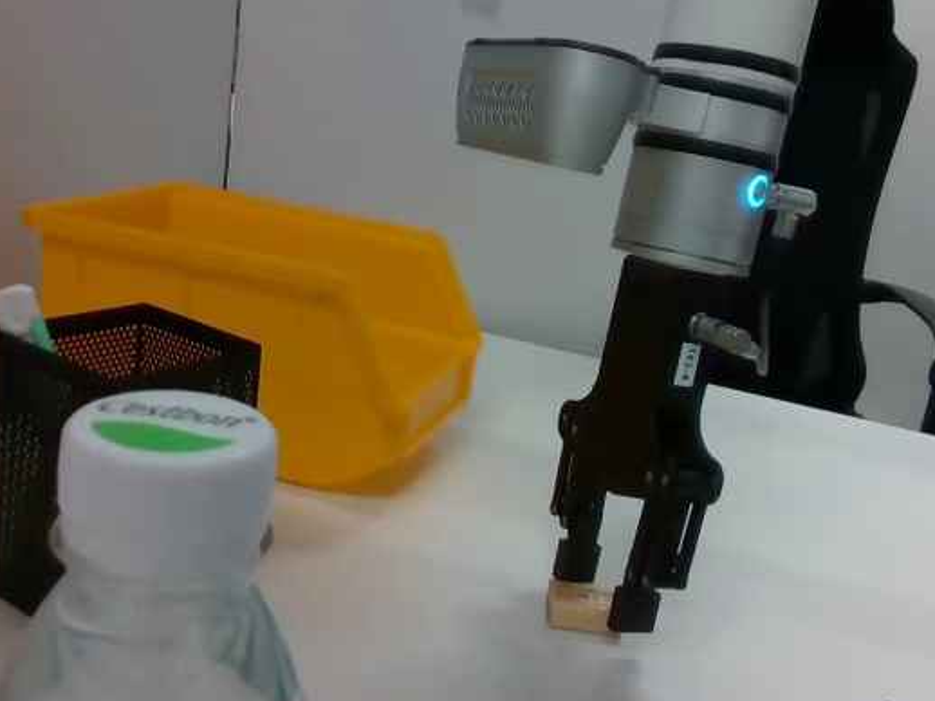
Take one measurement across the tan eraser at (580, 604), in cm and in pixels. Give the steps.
Real size ≈ 2.0 cm
Opposite edges: (577, 632), (583, 583)
Size in the image = √((583 - 577)² + (632 - 583)²) = 49 px
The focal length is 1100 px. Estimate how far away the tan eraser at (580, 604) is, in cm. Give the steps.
Distance from the camera = focal length · real size / size in the image = 1100 · 2.0 / 49 = 44.9 cm
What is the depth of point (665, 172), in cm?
38.2
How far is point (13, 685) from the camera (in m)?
0.168
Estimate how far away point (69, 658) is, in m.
0.162
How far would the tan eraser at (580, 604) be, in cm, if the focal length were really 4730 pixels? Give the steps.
Distance from the camera = focal length · real size / size in the image = 4730 · 2.0 / 49 = 193.1 cm
